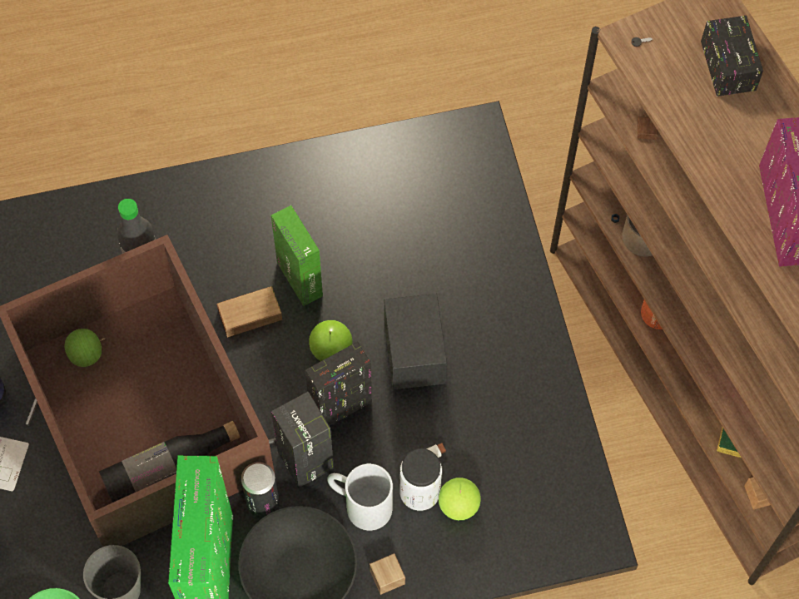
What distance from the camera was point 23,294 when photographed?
9.945ft

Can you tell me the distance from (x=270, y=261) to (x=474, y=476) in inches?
20.70

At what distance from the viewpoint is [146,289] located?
9.830 feet

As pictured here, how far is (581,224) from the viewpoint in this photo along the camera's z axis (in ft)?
12.40

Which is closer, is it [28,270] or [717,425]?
[28,270]

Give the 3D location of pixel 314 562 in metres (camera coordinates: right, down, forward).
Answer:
(-0.138, 0.425, 2.831)

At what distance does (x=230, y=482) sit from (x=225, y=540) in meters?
0.12

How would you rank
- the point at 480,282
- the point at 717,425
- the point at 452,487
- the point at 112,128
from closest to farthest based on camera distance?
the point at 452,487 → the point at 480,282 → the point at 717,425 → the point at 112,128

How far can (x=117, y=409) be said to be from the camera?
294.0cm

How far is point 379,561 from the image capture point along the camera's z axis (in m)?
2.79

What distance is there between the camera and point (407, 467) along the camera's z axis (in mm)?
2766

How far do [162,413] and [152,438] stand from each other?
45 mm

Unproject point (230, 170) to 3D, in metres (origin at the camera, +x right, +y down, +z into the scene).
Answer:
(-0.302, -0.229, 3.134)

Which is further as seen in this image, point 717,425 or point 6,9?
point 6,9

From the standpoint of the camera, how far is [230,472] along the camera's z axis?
2790 mm

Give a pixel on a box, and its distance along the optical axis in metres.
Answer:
(200, 531), 2.549 metres

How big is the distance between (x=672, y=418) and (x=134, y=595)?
1454 mm

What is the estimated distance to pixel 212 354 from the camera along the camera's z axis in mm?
2895
